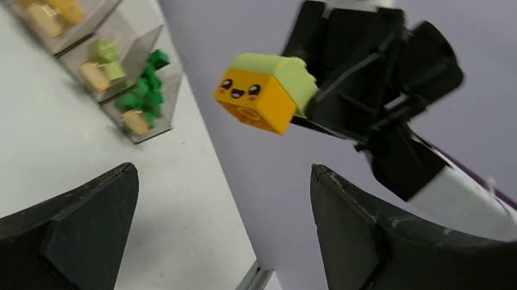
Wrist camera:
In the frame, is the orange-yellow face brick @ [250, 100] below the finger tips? no
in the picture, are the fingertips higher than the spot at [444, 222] yes
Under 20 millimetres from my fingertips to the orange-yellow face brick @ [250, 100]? no
